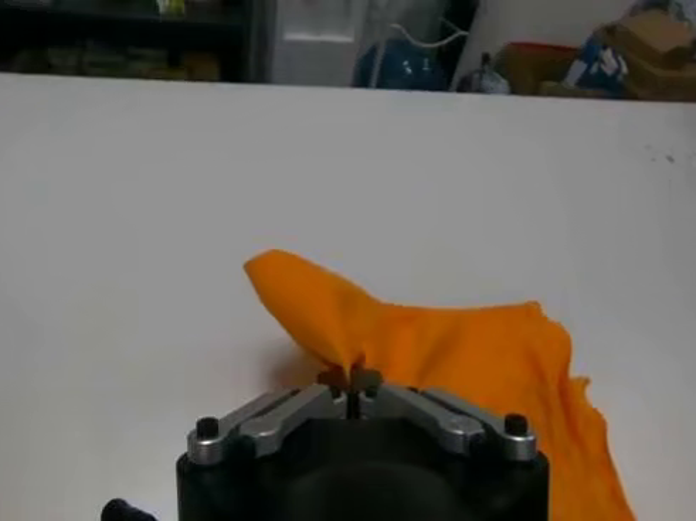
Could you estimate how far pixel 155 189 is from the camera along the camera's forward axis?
1.373ft

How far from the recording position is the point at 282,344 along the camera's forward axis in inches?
13.14

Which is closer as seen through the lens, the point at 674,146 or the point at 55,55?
the point at 674,146

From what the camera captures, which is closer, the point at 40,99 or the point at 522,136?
the point at 40,99

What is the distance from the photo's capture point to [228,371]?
12.27 inches

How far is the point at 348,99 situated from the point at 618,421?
0.452 metres

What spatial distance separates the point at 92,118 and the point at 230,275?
0.846ft

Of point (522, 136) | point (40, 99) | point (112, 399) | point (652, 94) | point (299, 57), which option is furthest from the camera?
point (652, 94)

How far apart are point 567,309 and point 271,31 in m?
1.426

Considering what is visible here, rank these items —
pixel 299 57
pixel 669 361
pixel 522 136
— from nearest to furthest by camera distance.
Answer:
1. pixel 669 361
2. pixel 522 136
3. pixel 299 57

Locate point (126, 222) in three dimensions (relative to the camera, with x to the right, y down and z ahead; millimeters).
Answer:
(-187, -32, 384)

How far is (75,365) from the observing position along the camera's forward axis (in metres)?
0.293

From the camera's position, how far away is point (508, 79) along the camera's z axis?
2.092 m

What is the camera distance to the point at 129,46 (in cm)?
166.3

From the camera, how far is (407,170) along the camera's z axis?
511mm

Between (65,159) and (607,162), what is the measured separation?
2.035ft

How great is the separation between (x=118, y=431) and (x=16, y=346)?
96mm

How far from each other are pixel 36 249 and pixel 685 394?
0.518 metres

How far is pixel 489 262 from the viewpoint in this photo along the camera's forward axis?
0.434 meters

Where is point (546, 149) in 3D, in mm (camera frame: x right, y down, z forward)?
(249, -140, 599)

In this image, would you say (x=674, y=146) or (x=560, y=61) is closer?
(x=674, y=146)

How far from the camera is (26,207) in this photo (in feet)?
1.231

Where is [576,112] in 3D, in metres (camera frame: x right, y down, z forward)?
(0.330, -0.214, 0.689)
